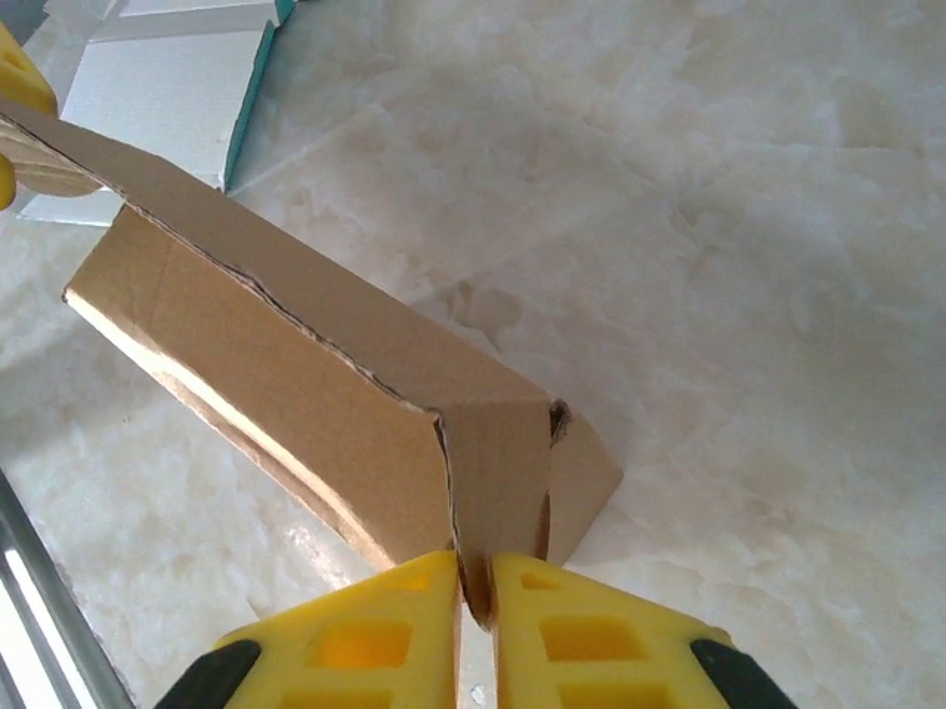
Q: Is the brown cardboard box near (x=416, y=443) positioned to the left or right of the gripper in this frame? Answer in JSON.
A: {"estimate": "left"}
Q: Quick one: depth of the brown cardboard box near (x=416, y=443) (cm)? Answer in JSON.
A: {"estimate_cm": 12.4}
